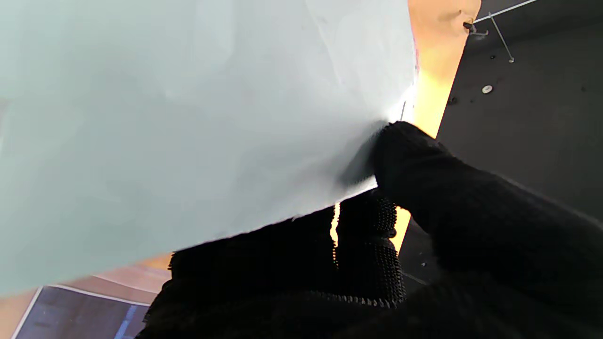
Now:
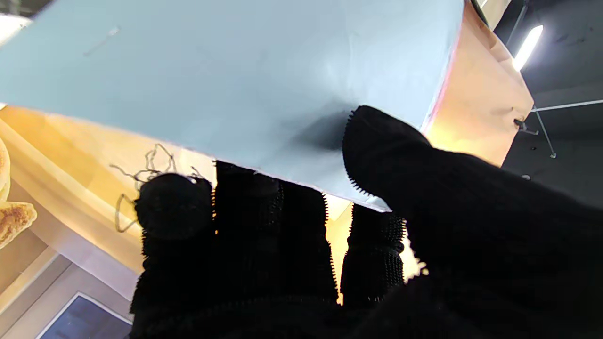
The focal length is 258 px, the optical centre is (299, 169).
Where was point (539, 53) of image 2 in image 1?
out of view
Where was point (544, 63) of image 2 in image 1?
out of view
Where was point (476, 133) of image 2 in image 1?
[425, 43]
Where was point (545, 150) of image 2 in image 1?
[504, 57]
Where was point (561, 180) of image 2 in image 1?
[520, 82]
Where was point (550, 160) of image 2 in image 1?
[509, 66]
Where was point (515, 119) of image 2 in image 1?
[464, 23]
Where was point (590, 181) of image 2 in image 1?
[546, 78]
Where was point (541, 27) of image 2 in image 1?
out of view
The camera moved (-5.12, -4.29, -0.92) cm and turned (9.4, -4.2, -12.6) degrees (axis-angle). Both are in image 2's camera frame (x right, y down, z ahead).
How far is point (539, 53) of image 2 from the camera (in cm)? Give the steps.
Same point in image 1: out of view, so can't triangulate
Depth ≈ 341.6 cm
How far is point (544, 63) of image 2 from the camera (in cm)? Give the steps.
Same point in image 1: out of view, so can't triangulate
Depth ≈ 330.0 cm
